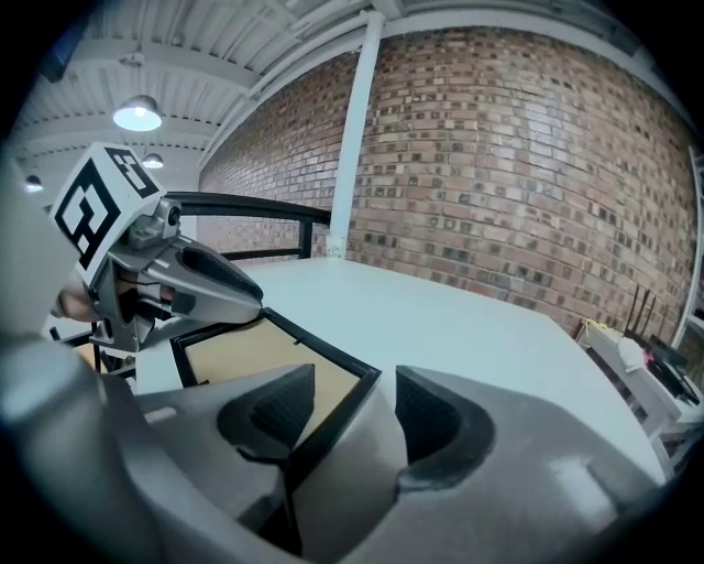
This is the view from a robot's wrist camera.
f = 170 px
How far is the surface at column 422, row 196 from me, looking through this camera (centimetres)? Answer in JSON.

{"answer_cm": 67.0}

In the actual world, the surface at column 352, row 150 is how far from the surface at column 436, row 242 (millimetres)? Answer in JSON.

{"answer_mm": 568}

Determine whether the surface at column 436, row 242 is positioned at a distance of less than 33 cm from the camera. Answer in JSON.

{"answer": false}

